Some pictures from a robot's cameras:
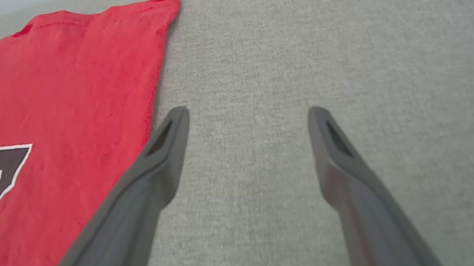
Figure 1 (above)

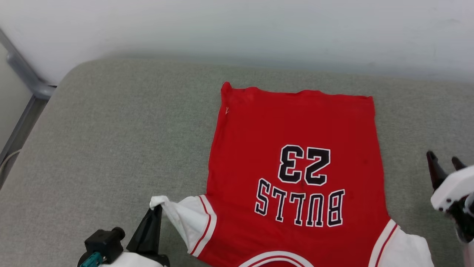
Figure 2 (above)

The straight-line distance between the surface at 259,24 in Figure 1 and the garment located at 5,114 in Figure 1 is 22cm.
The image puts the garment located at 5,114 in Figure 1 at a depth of 24cm.
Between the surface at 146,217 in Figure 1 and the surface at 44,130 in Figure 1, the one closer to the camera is the surface at 146,217 in Figure 1.
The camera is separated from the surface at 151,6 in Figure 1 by 27cm.
